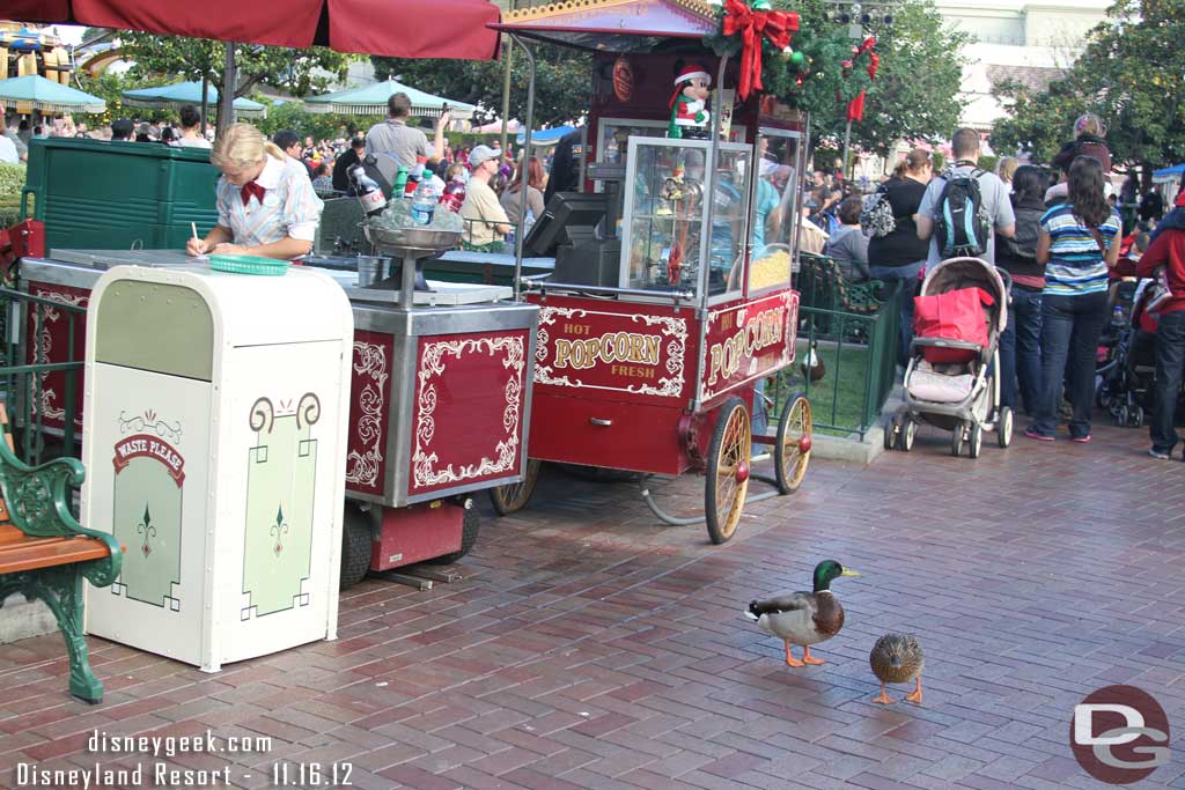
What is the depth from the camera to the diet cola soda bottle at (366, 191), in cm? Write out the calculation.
Edge pixels: (355, 166), (380, 214)
Real size across the line of sight ≈ 29.4 cm
Apparent size = sqrt((380 - 355)^2 + (214 - 166)^2) = 54 px
Focal length ≈ 1410 px
Distance from the camera = focal length * real size / apparent size = 1410 * 29.4 / 54 = 767.7 cm
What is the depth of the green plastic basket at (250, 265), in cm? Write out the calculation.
Edge pixels: (208, 262), (288, 268)
Real size across the line of sight ≈ 30.7 cm
Apparent size = sqrt((288 - 208)^2 + (268 - 262)^2) = 80 px
Distance from the camera = focal length * real size / apparent size = 1410 * 30.7 / 80 = 541.1 cm
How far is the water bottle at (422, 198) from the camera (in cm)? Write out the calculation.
Edge pixels: (428, 179), (421, 224)
Real size across the line of sight ≈ 20.1 cm
Apparent size = sqrt((428 - 421)^2 + (224 - 179)^2) = 46 px
Distance from the camera = focal length * real size / apparent size = 1410 * 20.1 / 46 = 616.1 cm
